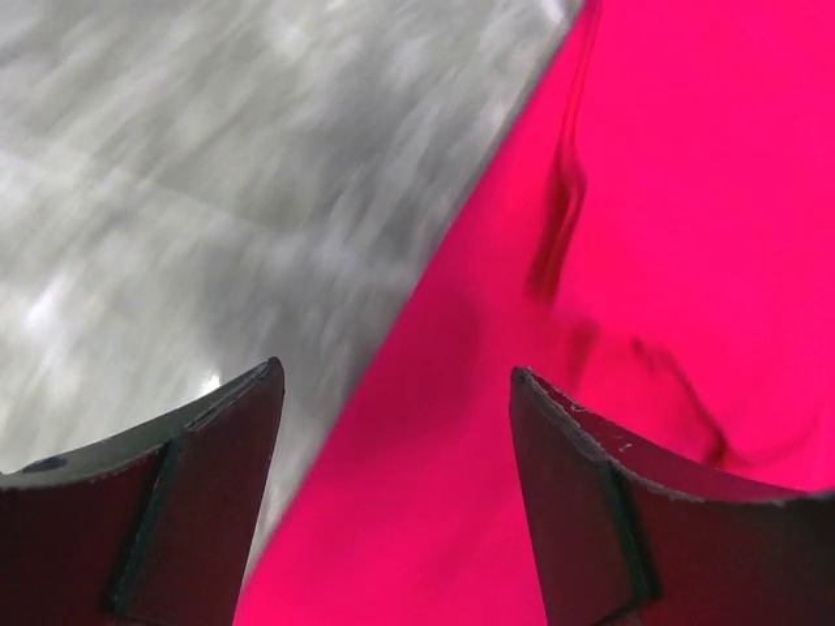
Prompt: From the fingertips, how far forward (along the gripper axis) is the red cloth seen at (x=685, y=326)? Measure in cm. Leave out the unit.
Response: 3.9

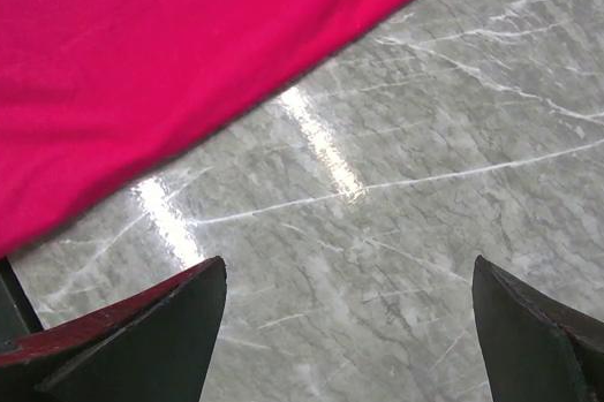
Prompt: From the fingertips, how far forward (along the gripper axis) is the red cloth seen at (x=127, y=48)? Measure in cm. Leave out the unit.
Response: 21.7

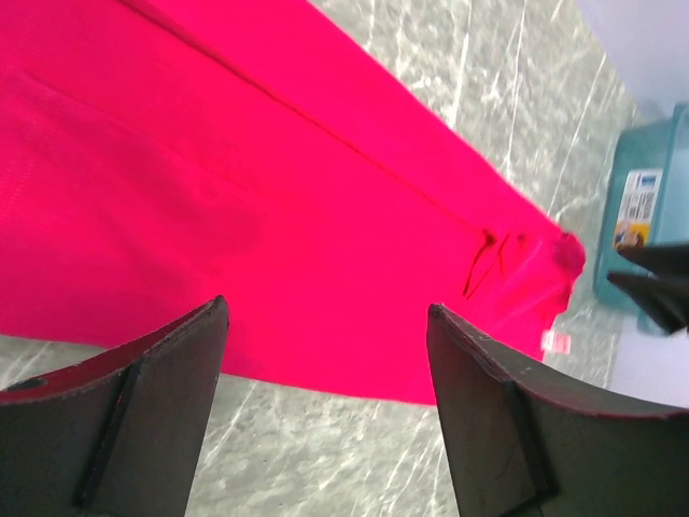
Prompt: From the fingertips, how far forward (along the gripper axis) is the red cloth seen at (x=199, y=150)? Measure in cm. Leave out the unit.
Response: 13.5

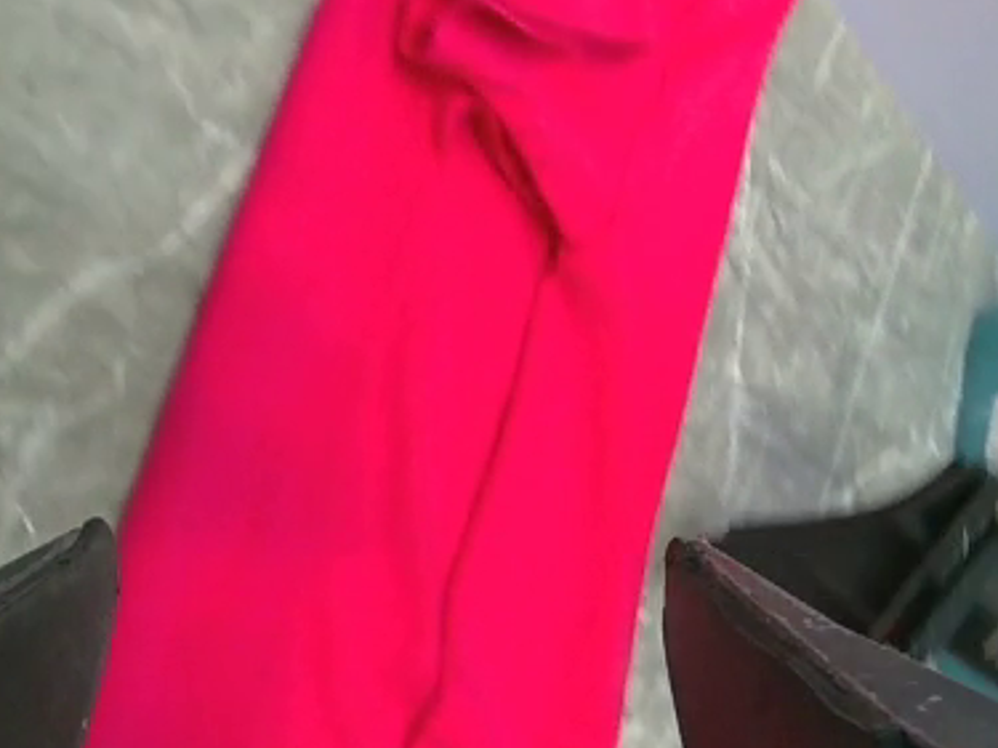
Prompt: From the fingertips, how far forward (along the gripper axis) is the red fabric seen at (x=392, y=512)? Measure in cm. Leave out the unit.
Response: 13.7

